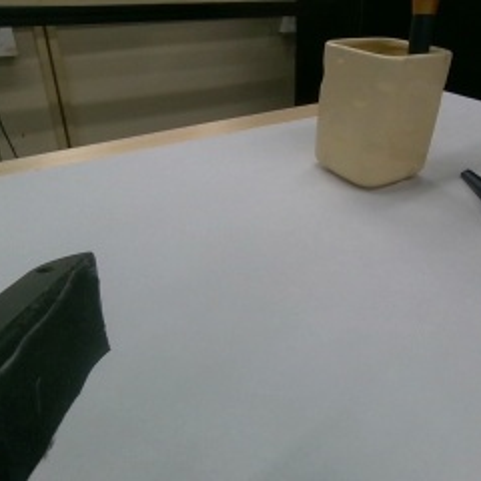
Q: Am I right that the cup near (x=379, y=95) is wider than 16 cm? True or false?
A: false
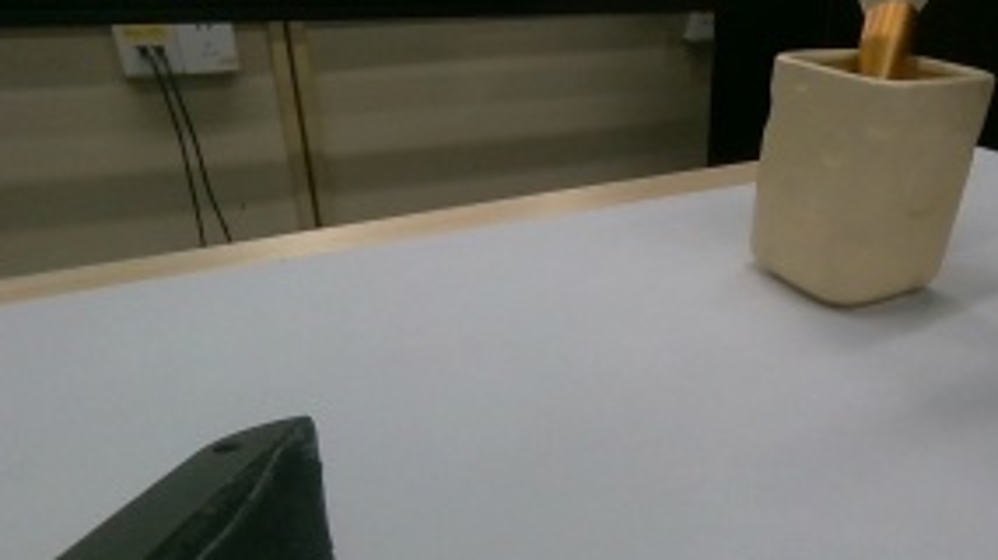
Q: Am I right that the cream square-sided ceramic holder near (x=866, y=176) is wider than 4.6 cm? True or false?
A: true
